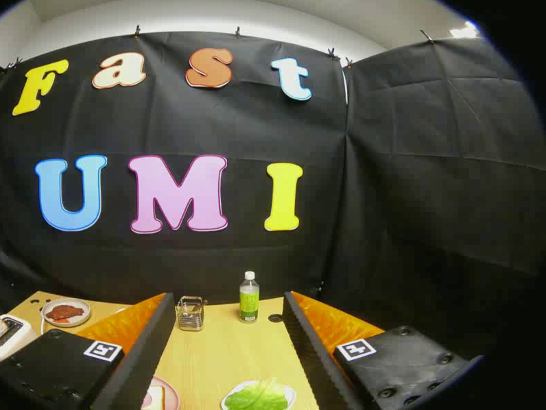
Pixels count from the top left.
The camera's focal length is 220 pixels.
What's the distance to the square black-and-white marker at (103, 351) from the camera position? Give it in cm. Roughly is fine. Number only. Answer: 5
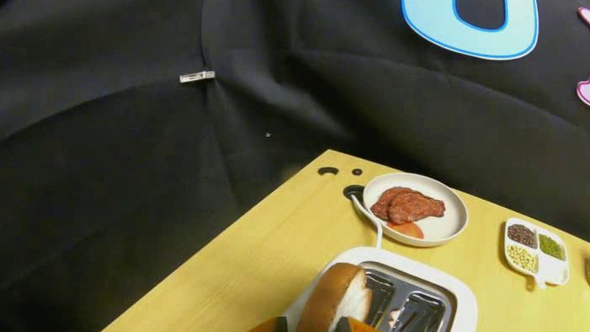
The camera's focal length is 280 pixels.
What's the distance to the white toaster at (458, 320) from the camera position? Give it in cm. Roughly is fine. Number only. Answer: 13
